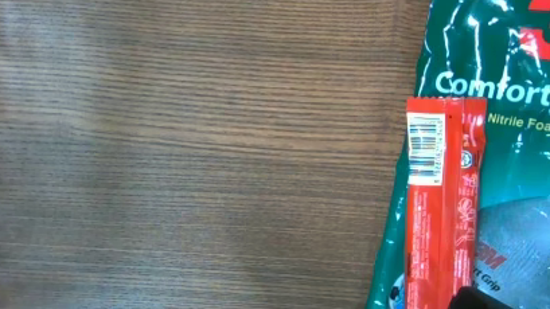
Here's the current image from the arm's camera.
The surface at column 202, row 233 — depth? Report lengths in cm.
22.0 cm.
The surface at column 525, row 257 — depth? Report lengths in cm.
20.1 cm.
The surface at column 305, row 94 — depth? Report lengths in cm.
21.8 cm.
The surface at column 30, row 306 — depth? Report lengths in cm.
22.0 cm.
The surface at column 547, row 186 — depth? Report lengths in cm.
19.7 cm.
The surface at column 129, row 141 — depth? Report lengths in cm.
21.7 cm.
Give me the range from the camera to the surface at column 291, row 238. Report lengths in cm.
It's 22.1 cm away.
